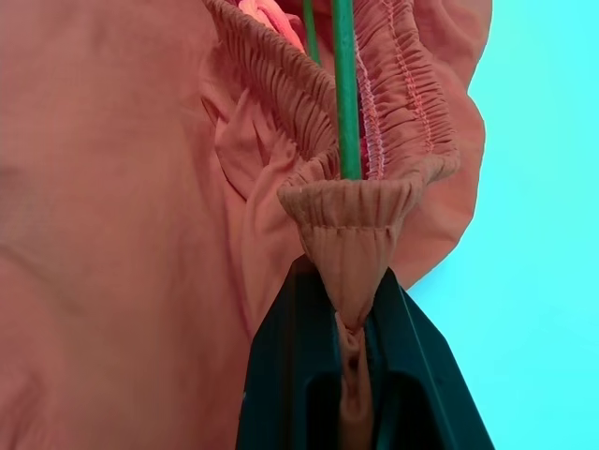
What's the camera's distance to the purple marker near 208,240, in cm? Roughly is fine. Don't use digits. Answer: No purple marker in this image.
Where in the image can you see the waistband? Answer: 349,212
